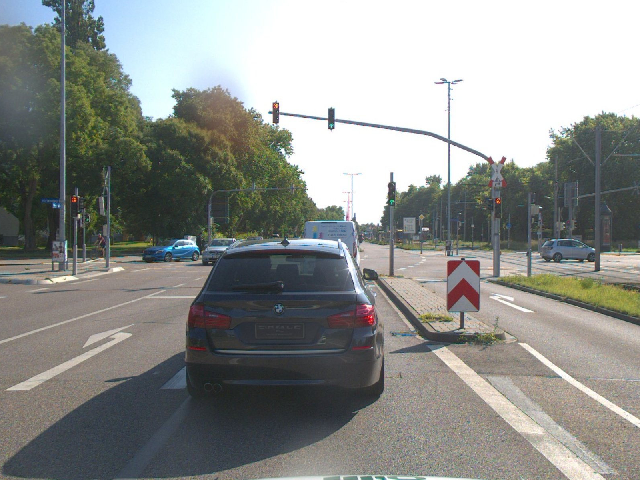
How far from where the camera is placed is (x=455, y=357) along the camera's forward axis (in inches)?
322

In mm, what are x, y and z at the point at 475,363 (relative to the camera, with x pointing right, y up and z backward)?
(1898, -1439, -7844)

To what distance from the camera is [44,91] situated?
49234 mm

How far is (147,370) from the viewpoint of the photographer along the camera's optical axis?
752cm

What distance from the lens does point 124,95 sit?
5395 cm

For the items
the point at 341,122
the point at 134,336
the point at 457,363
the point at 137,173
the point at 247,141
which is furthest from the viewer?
the point at 247,141

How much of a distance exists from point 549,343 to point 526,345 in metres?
0.57

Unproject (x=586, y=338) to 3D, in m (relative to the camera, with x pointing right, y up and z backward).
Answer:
(4.07, -1.44, -9.75)

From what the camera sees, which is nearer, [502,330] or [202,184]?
[502,330]

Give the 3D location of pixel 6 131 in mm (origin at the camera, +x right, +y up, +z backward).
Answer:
(-25134, 8284, -52520)

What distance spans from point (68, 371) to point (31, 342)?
7.81 feet

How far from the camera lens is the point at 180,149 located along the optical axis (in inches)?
2265

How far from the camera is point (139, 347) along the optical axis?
9072 millimetres

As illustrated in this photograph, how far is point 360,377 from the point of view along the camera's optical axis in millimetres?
5261

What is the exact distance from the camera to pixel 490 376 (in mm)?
7246

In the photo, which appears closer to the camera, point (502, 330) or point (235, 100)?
point (502, 330)

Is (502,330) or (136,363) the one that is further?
(502,330)

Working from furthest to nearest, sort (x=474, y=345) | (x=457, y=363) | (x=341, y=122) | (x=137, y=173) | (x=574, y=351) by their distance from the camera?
(x=137, y=173) > (x=341, y=122) > (x=474, y=345) > (x=574, y=351) > (x=457, y=363)

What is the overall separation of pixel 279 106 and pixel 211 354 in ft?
72.7

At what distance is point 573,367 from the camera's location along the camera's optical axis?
771cm

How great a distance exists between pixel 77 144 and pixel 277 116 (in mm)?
25811

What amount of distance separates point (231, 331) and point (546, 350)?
5.18 meters

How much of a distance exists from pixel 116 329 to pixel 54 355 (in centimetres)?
225
